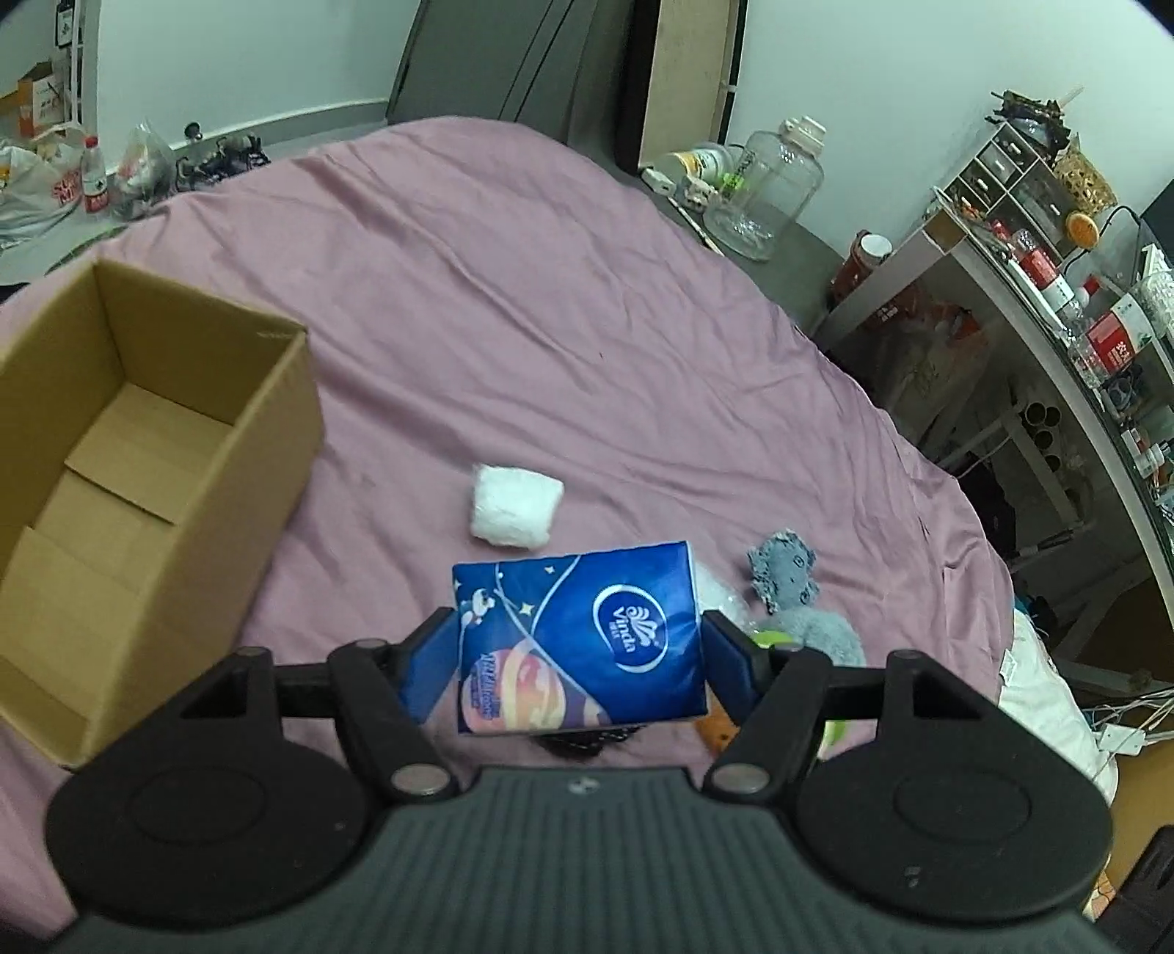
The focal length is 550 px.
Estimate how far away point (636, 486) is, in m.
0.344
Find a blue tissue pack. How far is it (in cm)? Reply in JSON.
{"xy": [580, 641], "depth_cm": 13.9}
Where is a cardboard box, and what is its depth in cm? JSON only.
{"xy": [161, 415], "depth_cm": 24.5}
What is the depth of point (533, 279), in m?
0.424
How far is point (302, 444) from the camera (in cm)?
23.3
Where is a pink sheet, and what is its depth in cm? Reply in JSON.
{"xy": [495, 303], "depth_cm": 39.2}
